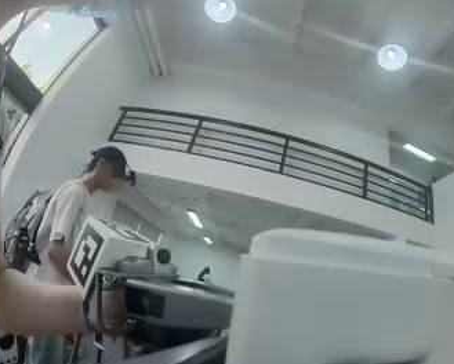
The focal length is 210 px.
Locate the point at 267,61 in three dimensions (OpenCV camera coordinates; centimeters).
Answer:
(61.0, -210.9, 351.7)

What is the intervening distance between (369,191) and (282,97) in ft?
6.978

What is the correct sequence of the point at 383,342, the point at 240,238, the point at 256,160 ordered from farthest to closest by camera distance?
the point at 240,238 → the point at 256,160 → the point at 383,342

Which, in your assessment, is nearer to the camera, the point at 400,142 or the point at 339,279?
the point at 339,279

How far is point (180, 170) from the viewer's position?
3031 mm

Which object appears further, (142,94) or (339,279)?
(142,94)

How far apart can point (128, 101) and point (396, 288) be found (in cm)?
423.8

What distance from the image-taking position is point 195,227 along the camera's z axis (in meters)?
4.869

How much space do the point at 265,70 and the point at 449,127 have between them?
3.899 meters

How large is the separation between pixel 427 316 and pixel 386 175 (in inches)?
152.76

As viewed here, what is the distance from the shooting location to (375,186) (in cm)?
287.4

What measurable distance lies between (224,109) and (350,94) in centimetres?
226.4

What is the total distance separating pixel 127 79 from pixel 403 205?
5.010m

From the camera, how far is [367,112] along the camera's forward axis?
3.407m

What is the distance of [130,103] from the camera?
3658mm

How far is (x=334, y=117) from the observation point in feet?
11.040

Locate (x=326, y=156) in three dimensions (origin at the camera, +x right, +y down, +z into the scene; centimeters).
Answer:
(152.1, -45.6, 309.0)

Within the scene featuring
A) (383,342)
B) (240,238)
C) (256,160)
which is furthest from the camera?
(240,238)

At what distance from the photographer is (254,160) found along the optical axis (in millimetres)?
3145

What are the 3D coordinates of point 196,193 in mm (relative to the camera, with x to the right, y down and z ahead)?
(-499, 184, 3492)

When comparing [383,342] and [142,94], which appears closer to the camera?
[383,342]

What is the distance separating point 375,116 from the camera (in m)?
3.376

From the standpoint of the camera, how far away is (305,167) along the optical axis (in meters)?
3.053
